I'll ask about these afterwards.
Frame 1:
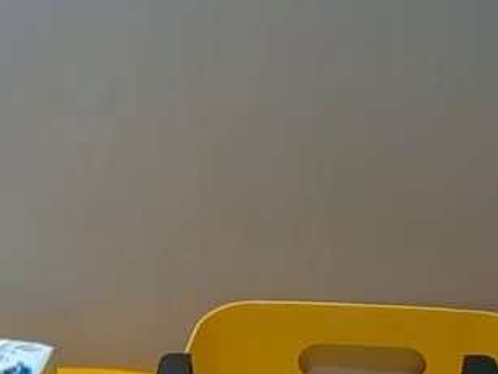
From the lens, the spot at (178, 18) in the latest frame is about 32.1 centimeters away.
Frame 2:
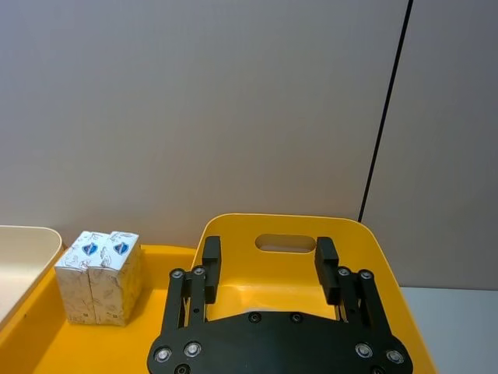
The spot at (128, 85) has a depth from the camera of 31.7 centimeters.
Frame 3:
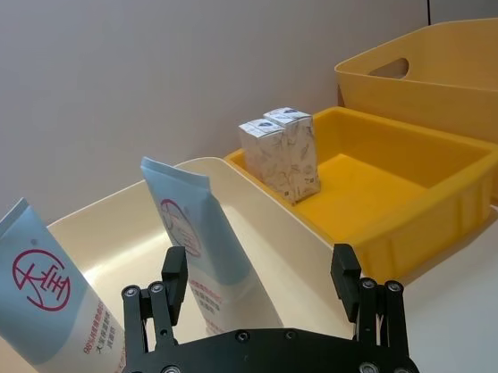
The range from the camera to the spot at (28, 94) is 36.2 centimeters.
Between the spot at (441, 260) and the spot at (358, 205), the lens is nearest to the spot at (441, 260).
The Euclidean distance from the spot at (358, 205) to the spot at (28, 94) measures 37.4 centimeters.
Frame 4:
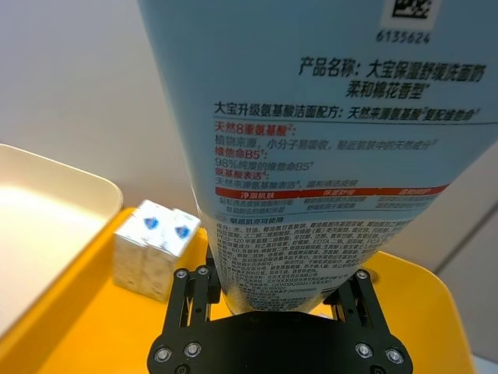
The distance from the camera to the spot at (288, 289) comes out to 10.8 centimeters.
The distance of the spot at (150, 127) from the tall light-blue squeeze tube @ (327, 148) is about 31.9 centimeters.
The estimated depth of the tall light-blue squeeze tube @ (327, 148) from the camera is 5.9 centimeters.
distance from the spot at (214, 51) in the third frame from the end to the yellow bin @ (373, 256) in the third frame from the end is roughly 28.3 centimeters
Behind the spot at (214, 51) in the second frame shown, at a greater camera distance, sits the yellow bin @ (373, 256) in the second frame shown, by 5.7 centimeters.
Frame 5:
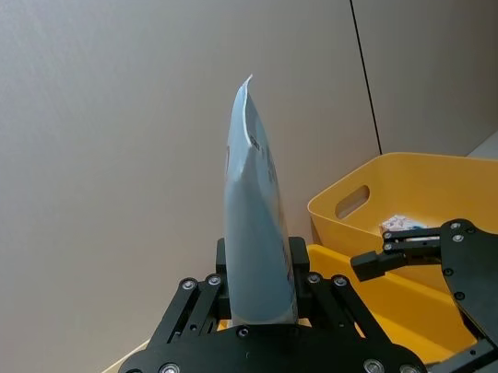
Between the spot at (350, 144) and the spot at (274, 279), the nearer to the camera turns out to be the spot at (274, 279).
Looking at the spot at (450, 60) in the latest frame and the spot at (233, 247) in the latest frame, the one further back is the spot at (450, 60) in the latest frame.
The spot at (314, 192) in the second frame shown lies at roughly 37.2 centimeters from the camera.
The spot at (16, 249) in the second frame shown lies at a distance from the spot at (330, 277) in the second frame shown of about 47.1 centimeters.
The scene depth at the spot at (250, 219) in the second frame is 39.2 centimeters.
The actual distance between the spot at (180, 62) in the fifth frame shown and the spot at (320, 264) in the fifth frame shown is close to 31.3 centimeters.
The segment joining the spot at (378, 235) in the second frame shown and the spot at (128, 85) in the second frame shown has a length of 35.1 centimeters.
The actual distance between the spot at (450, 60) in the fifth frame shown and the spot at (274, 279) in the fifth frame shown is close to 69.6 centimeters.
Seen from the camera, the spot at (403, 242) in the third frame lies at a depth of 27.2 centimeters.
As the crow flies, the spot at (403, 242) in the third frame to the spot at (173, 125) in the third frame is 29.2 centimeters.
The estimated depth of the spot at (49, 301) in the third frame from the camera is 19.0 centimeters.
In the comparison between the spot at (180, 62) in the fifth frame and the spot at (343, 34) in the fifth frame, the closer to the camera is the spot at (180, 62) in the fifth frame.
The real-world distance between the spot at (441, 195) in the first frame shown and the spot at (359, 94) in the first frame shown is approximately 7.4 centimeters.
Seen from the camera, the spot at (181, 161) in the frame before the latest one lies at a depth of 36.1 centimeters.
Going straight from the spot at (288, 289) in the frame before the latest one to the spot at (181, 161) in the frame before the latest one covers 27.9 centimeters.
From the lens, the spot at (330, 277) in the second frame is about 14.8 centimeters away.
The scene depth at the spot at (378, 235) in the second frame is 40.1 centimeters.
